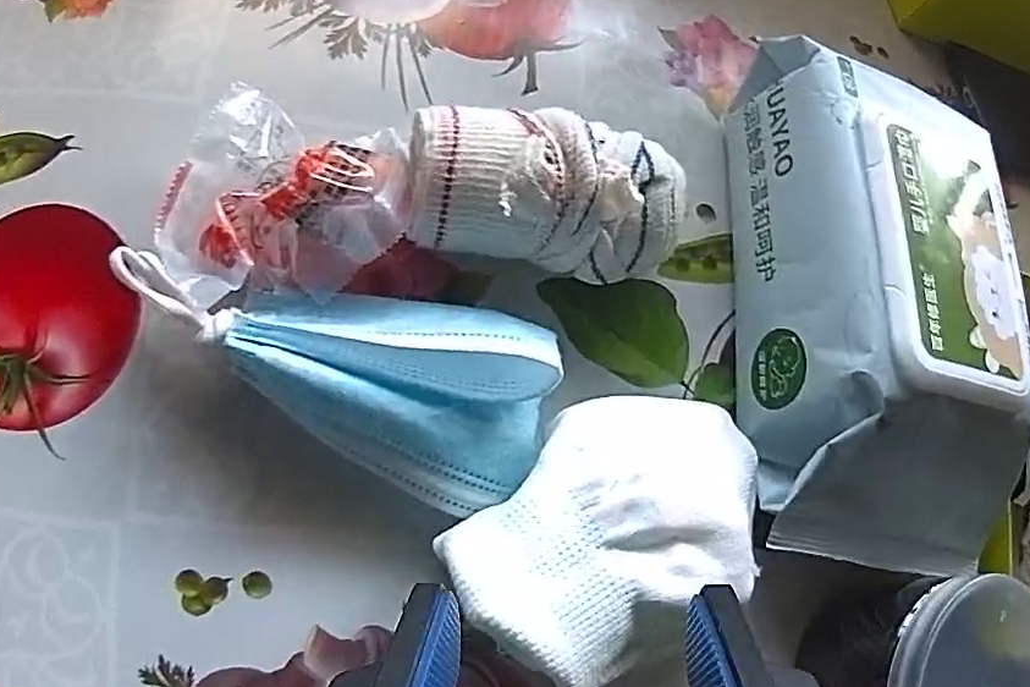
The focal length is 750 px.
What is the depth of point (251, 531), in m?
0.185
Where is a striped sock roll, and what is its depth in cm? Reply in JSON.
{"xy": [547, 190], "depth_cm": 18.9}
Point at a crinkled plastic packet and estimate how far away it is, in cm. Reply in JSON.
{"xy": [260, 196], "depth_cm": 17.8}
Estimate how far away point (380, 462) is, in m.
0.187
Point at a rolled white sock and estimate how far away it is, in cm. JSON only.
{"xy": [615, 532], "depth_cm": 17.6}
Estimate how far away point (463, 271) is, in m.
0.221
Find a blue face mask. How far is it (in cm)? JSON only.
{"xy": [407, 385], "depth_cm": 18.3}
